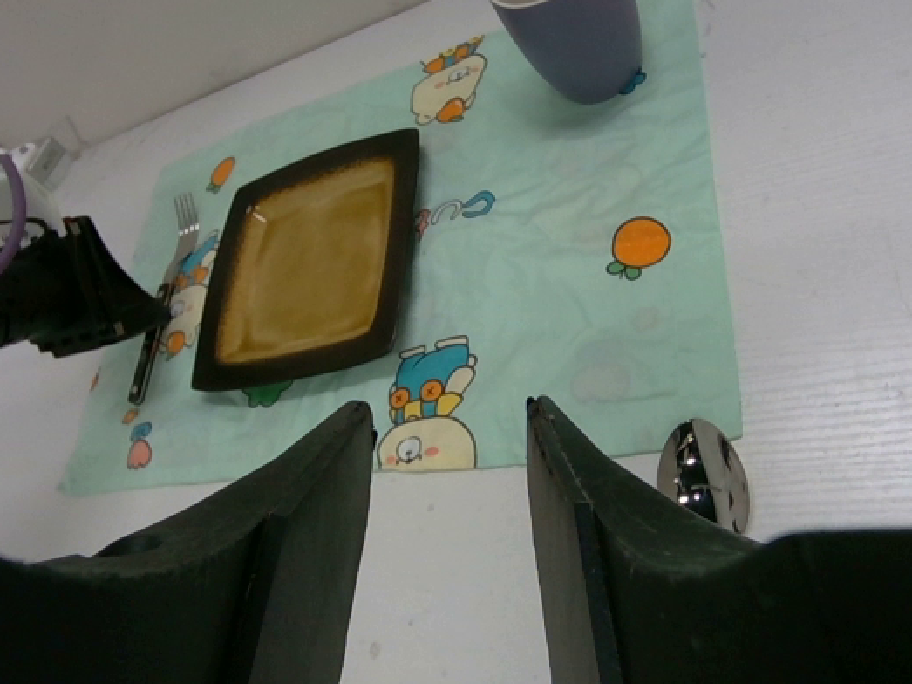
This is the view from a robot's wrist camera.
Q1. Moving the plate at column 313, row 260 toward the mint-green cartoon placemat at column 567, row 273: is that a move to the left or to the right in this view?
A1. right

Q2. gripper goes 200 millimetres forward, fingertips past the plate at column 313, row 260?
A2. nope

